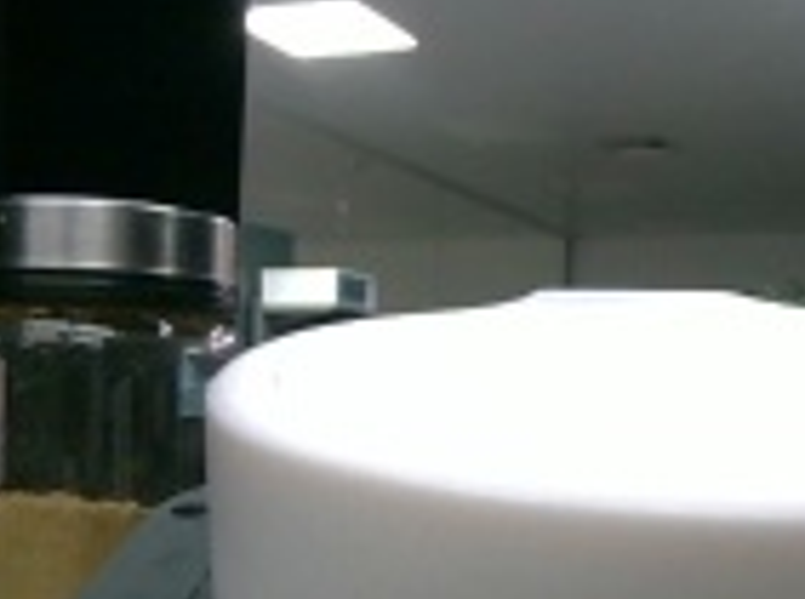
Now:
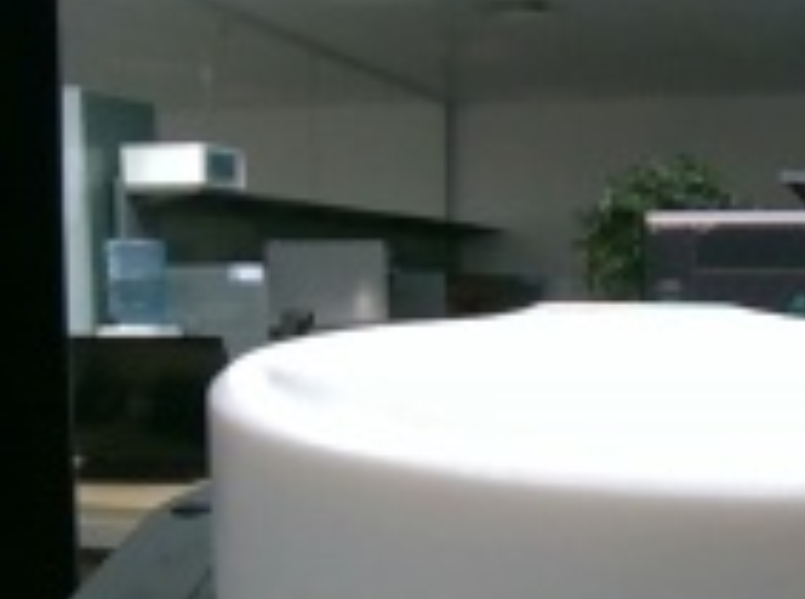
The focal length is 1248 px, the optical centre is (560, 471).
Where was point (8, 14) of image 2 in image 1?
[200, 122]
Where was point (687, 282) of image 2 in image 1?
hidden
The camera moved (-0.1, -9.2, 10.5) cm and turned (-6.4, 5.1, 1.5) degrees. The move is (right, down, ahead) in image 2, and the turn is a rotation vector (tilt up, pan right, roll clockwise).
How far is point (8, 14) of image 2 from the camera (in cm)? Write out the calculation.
Match in image 1: (200, 122)
Lens distortion: small
Without the rotation = (200, 122) rotated by (6.4, -5.1, -1.5) degrees = (47, -36)
Parallax in y = -36 − 14 = -50 px
Pixels from centre = -36 − 471 = -507 px
Depth = (focal length × move down − pixels from centre × move ahead) / parallax = (1248 × (-9.2) − (-507) × 10.5) / (-50) = (-11481.6 − (-5323.5)) / (-50) = -6158.1 / (-50) = 123.2 cm
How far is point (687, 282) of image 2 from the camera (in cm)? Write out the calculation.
Match in image 1: hidden, so can't triangulate
Depth ≈ 198.2 cm
